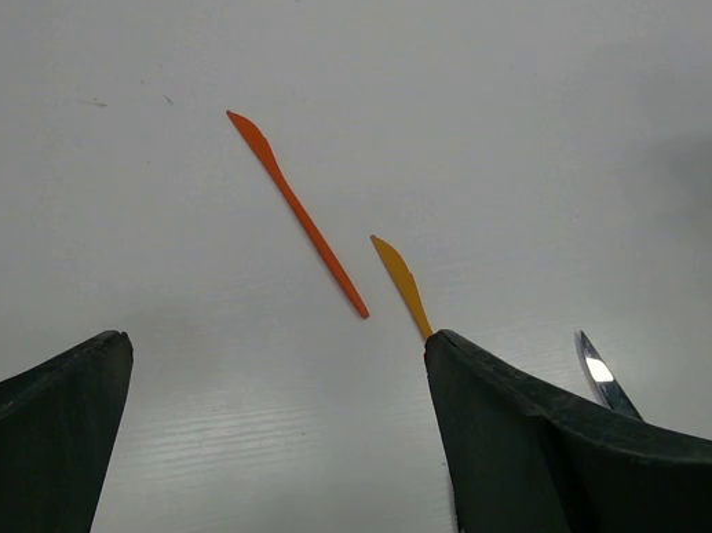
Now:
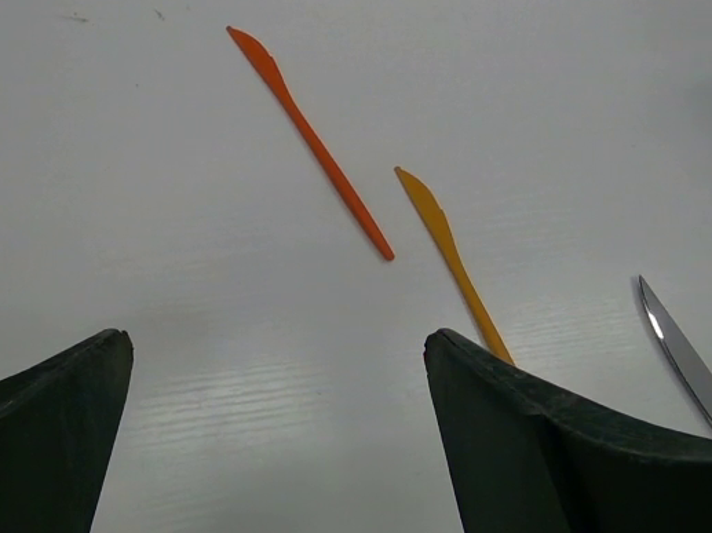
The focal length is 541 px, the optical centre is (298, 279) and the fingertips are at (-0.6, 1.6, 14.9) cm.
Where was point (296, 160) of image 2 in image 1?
[285, 228]
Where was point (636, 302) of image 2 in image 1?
[579, 354]
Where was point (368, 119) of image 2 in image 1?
[348, 192]
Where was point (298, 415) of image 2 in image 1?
[287, 453]
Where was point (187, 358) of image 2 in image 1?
[189, 402]
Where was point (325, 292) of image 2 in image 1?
[310, 345]
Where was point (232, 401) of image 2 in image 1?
[228, 440]
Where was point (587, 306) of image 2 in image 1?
[535, 358]
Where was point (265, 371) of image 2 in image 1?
[257, 414]
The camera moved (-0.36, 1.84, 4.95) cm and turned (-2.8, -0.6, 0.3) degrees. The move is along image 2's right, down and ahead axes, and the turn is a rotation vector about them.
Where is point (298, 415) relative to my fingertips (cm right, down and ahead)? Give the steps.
Same point in image 1: (287, 453)
Lens distortion: small
Without the rotation = (287, 453) rotated by (2.8, 0.6, -0.3) degrees = (294, 424)
Parallax in y = 424 - 415 = 9 px, too small to triangulate
Estimated depth ~ 28.1 cm
Right of the camera = (x - centre x) * depth / focal length = (298 - 298) * 28.1 / 541 = 0.0 cm
Down from the camera = (y - centre y) * depth / focal length = (415 - 279) * 28.1 / 541 = 7.1 cm
Offset = (right, down, depth) - fingertips = (0.0, 7.1, 28.1) - (-0.6, 1.6, 14.9) = (0.6, 5.5, 13.2) cm
Between the fingers? no
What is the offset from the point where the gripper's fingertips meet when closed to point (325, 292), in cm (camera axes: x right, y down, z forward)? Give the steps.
Same point in image 1: (310, 345)
Lens distortion: small
Without the rotation = (310, 345) rotated by (2.8, 0.6, -0.3) degrees = (316, 318)
Parallax in y = 318 - 292 = 26 px
Pixels from centre = 318 - 279 = 39 px
Depth = (focal length * move down - pixels from centre * move ahead) / parallax = (541 * 1.84 - 39 * 4.95) / 26 = (995.44 - 193.05) / 26 = 802.39 / 26 = 30.9 cm
Right of the camera = (x - centre x) * depth / focal length = (325 - 298) * 30.9 / 541 = 1.5 cm
Down from the camera = (y - centre y) * depth / focal length = (292 - 279) * 30.9 / 541 = 0.7 cm
Offset = (right, down, depth) - fingertips = (1.5, 0.7, 30.9) - (-0.6, 1.6, 14.9) = (2.1, -0.9, 16.0) cm
Between the fingers? no
